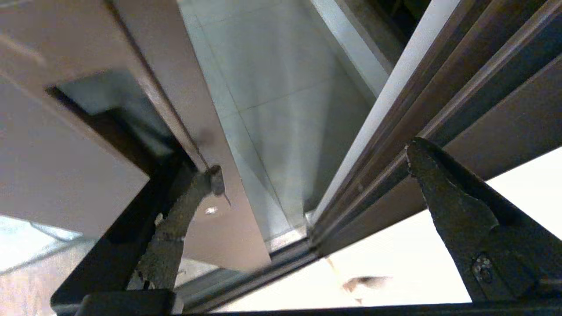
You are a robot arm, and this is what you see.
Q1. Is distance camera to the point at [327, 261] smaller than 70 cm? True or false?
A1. False

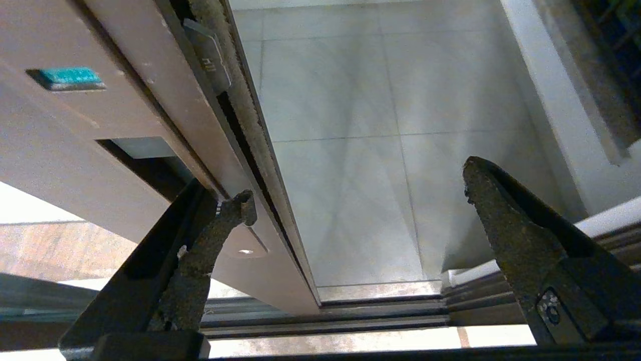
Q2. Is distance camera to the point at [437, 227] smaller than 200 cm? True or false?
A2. True

